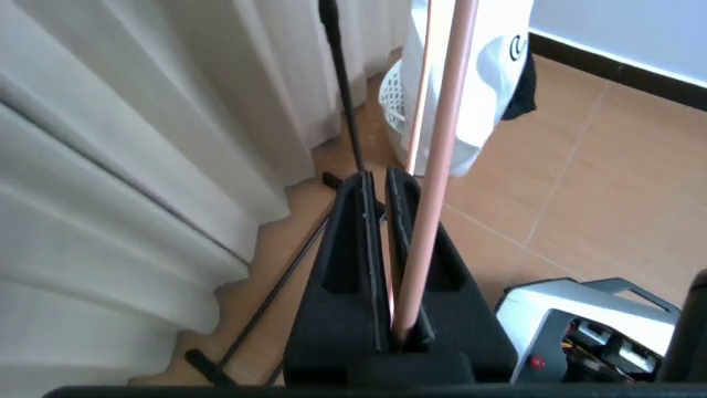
range to point (590, 138):
133.2 centimetres
point (584, 261) depth:
114.3 centimetres
camera range to point (552, 163):
130.9 centimetres
lens-to-point (225, 282) distance:
124.1 centimetres
point (31, 202) observed depth:
60.7 centimetres
camera range to point (57, 65):
53.6 centimetres
measured depth of point (70, 268):
67.6 centimetres
